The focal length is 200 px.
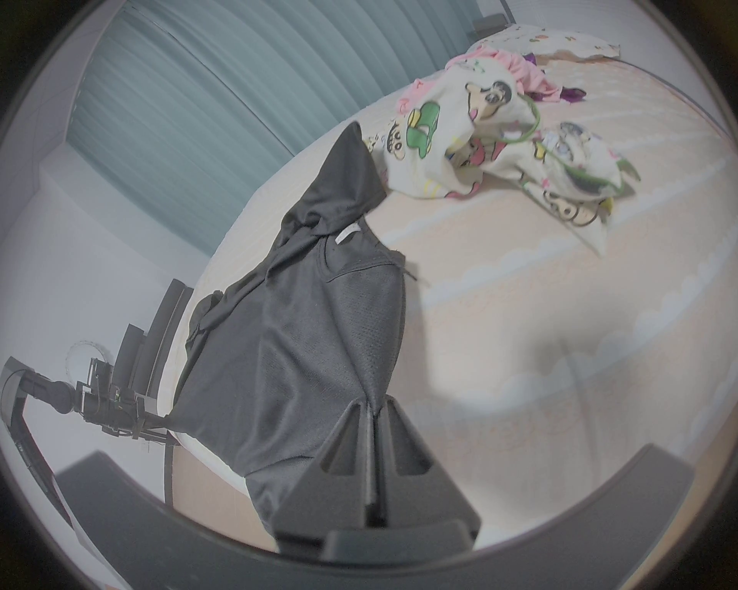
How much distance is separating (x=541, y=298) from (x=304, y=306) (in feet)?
0.608

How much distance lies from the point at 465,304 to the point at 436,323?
23mm

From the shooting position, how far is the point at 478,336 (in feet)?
0.351

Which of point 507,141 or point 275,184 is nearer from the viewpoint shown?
point 507,141

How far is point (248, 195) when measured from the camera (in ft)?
5.036

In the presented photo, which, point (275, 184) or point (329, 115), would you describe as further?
point (329, 115)

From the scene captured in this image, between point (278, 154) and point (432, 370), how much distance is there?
1.788 m

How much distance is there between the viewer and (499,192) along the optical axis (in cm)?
14.4

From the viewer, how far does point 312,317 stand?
0.552ft

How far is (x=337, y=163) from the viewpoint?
0.212 meters

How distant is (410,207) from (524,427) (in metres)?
0.202

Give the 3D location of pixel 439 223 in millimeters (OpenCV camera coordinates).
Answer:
(63, -63, 164)

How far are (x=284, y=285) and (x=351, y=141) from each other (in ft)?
0.608

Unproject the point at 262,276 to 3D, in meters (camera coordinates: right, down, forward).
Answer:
(-0.161, -0.030, 0.281)

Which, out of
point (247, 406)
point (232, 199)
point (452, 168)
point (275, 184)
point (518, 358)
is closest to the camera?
point (518, 358)

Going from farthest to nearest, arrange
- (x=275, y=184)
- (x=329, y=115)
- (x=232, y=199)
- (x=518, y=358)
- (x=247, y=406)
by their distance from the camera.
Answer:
(x=232, y=199) → (x=329, y=115) → (x=275, y=184) → (x=247, y=406) → (x=518, y=358)

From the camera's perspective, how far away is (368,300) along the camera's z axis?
0.136m

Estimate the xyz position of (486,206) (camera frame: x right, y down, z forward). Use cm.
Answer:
(10.1, -7.6, 14.6)

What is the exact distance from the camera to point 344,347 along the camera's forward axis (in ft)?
0.429

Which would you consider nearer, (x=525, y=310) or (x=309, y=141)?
(x=525, y=310)

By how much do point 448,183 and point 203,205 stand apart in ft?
7.632

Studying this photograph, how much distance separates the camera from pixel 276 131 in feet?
3.669

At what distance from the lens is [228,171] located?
4.285 feet
